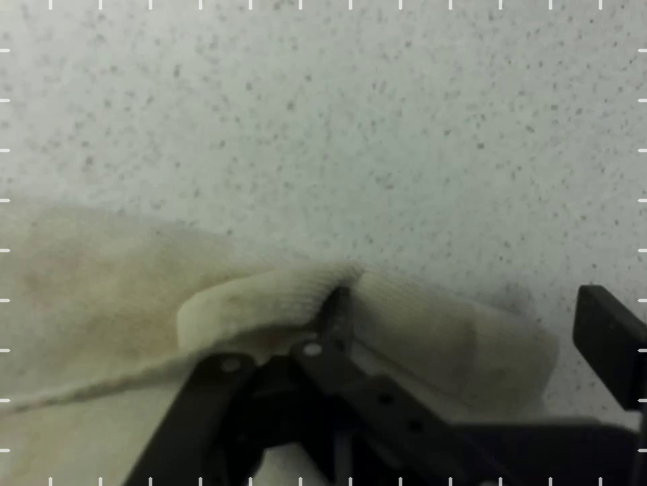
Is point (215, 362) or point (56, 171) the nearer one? Point (215, 362).
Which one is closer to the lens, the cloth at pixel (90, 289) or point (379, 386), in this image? Point (379, 386).
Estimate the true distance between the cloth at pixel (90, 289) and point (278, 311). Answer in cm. About 5.7 cm.
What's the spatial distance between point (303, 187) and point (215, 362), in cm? About 7.1 cm.
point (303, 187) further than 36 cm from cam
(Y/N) N.
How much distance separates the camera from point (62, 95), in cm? About 15.0 cm.
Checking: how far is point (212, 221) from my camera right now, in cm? About 16.3 cm.
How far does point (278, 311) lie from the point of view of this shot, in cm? About 15.8 cm.
